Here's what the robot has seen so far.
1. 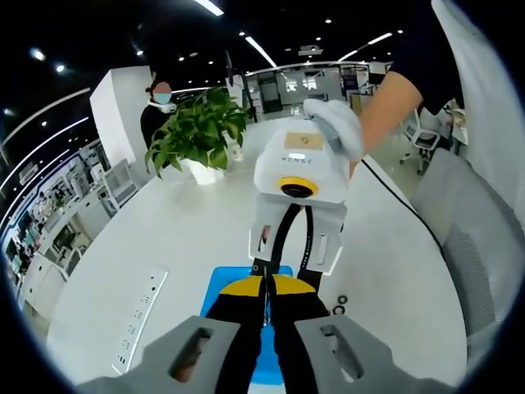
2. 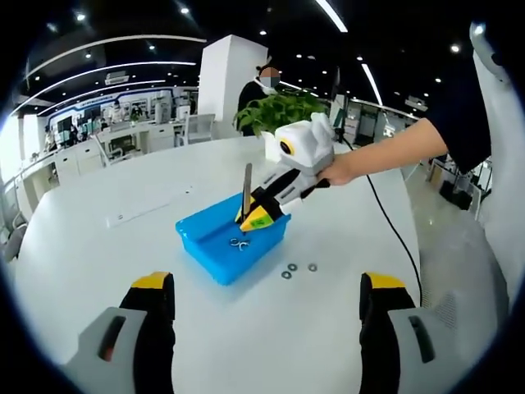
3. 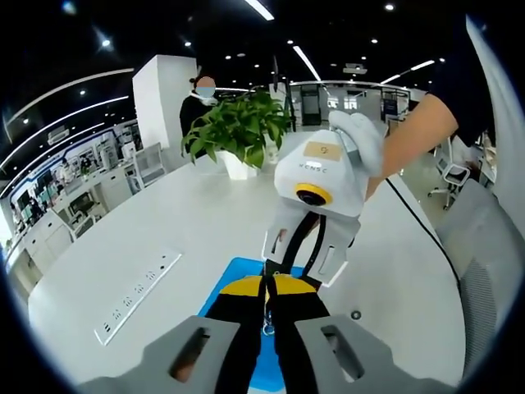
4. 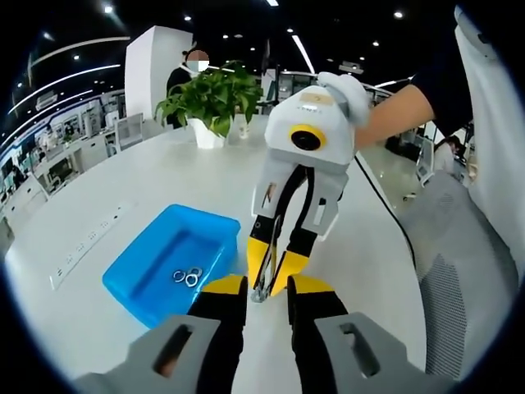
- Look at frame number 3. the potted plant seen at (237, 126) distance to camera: 49.4 cm
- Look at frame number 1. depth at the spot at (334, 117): 10.3 cm
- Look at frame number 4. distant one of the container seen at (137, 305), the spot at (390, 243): the spot at (390, 243)
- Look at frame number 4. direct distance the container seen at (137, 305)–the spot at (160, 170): 43.2 cm
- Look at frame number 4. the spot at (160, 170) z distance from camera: 46.9 cm
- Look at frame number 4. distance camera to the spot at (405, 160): 370.0 cm
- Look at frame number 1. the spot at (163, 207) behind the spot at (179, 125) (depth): 9.8 cm
